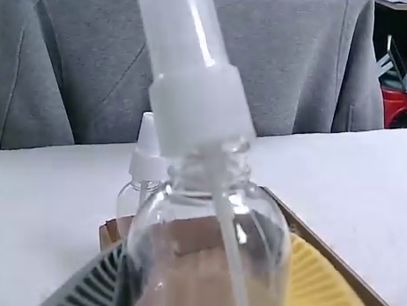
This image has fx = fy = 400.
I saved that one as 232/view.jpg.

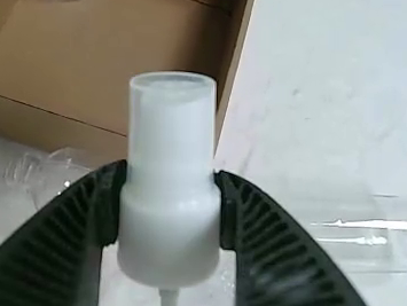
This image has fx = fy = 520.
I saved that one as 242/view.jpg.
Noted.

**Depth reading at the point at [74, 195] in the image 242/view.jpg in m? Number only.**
0.120

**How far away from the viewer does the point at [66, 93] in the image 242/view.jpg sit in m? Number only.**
0.314

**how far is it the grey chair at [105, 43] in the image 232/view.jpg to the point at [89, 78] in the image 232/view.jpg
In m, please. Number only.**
0.049

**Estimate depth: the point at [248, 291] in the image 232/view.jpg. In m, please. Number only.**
0.085

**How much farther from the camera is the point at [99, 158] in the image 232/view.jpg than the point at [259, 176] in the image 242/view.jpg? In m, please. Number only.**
0.090

